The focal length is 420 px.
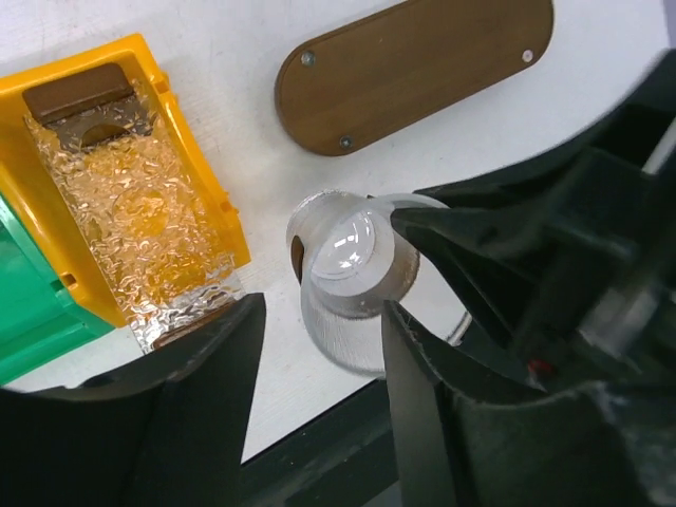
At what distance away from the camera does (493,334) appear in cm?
16.6

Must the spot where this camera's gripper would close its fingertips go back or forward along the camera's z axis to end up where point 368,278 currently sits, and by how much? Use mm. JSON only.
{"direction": "forward", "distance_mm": 74}

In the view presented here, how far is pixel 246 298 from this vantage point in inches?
5.50

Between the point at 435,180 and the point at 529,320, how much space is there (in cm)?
33.5

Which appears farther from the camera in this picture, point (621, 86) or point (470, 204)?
point (621, 86)

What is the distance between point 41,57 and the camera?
31.1 cm

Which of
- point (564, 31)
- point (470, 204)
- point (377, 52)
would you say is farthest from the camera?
point (564, 31)

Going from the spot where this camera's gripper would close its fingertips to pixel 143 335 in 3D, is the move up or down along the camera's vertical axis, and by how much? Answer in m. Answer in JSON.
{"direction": "down", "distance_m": 0.032}

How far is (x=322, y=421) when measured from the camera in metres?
0.448

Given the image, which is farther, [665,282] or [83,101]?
[83,101]

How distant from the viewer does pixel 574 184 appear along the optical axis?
89 millimetres

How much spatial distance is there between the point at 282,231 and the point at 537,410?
0.366 m

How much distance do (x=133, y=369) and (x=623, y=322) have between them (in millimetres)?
99

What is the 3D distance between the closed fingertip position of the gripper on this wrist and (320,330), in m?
0.039

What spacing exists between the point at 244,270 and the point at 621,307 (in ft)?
1.113

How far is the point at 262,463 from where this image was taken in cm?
43.3

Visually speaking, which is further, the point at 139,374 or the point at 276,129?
the point at 276,129

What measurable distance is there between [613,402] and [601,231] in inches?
2.41

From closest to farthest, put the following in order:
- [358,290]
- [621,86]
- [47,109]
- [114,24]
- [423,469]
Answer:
[423,469]
[358,290]
[47,109]
[114,24]
[621,86]

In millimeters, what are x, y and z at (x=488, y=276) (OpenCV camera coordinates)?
(55, 6, 149)

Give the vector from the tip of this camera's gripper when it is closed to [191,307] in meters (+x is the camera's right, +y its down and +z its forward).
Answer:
(-0.090, 0.016, 0.125)

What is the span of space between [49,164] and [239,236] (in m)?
0.129

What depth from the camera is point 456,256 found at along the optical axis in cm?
15.8

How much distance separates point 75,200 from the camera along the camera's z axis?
0.259 m

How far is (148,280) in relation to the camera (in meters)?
0.269

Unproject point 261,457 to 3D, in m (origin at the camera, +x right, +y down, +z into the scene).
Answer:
(-0.078, 0.209, 0.432)

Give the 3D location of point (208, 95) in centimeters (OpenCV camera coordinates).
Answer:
(-10.9, -13.9, 35.4)
